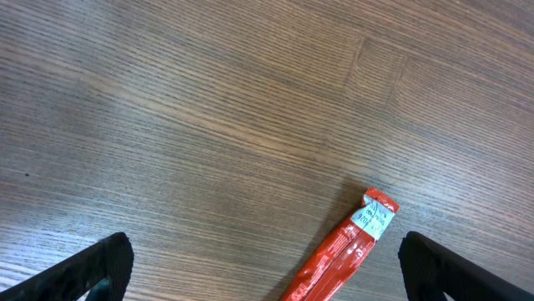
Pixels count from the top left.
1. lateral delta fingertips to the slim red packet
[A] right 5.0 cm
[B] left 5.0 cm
A
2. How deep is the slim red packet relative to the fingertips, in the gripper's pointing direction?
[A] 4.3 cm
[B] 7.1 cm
B
